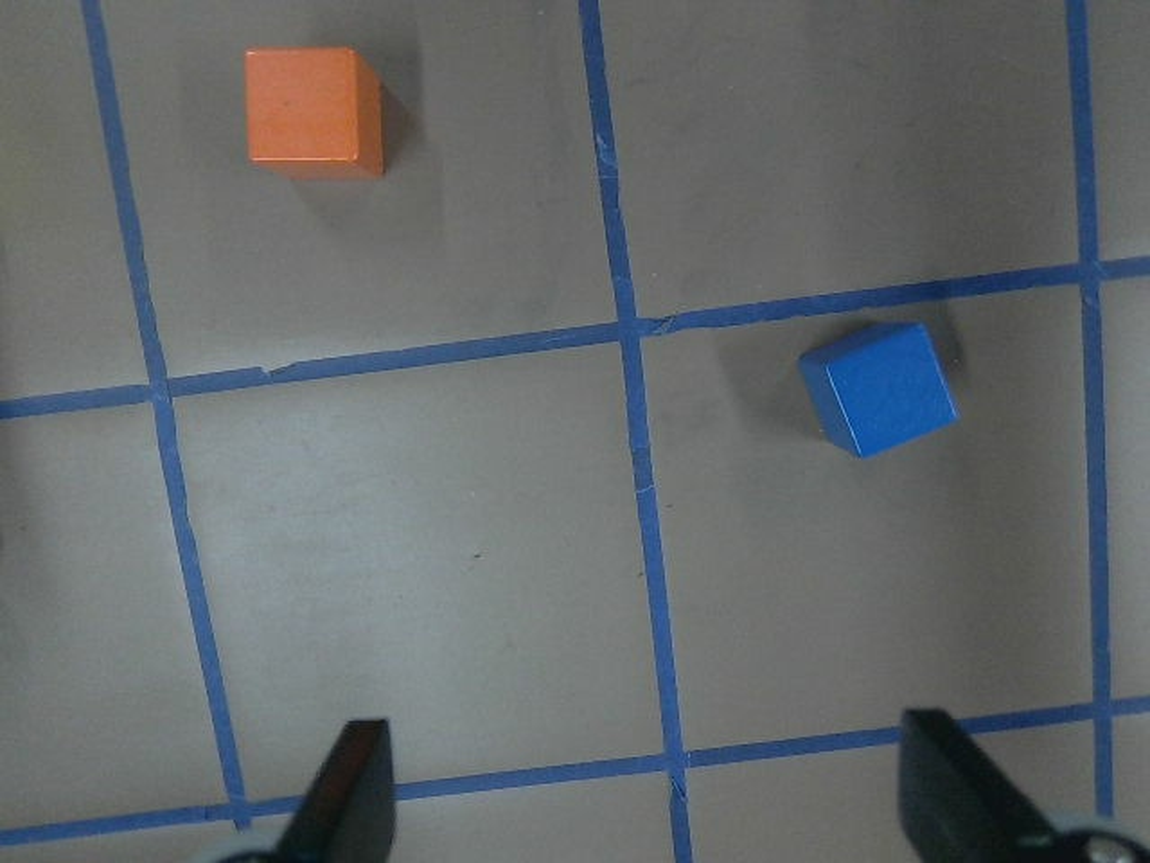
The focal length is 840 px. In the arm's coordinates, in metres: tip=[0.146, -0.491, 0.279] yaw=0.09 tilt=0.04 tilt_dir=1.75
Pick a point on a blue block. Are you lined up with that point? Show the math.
Blue block: pixel (875, 385)
Spot straight below the gripper: (604, 500)
Gap right in the image ≈ 0.124 m
Gap up in the image ≈ 0.060 m
Image right, in the arm's axes = (cos(yaw), sin(yaw)) = (cos(0.09), sin(0.09)) = (0.996, 0.090)
Image up, in the arm's axes = (-sin(yaw), cos(yaw)) = (-0.090, 0.996)
Move = gap right · image right + gap up · image up = 0.124 · (0.996, 0.090) + 0.060 · (-0.090, 0.996) = (0.118, 0.071) m
Goal = tip + move = (0.146, -0.491) + (0.118, 0.071) = (0.264, -0.420) m
Distance to move = √(0.118² + 0.071²) = 0.138 m
Lined up (within 0.02 m)? 0.138 ≥ 0.02, so no
